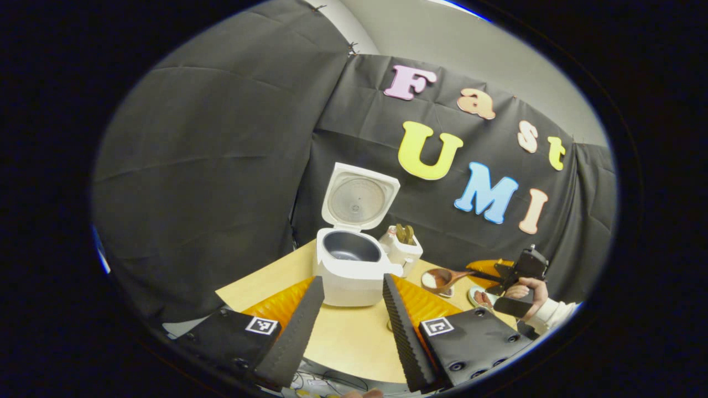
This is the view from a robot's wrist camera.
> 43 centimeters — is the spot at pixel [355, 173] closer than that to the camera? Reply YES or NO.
NO.
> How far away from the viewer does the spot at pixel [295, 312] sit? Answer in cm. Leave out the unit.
8.3
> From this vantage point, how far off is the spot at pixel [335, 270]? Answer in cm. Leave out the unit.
40.6
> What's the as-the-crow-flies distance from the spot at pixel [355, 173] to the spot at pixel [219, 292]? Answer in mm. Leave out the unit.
626
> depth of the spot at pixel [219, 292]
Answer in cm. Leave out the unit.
34.0
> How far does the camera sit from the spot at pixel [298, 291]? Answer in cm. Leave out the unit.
11.2
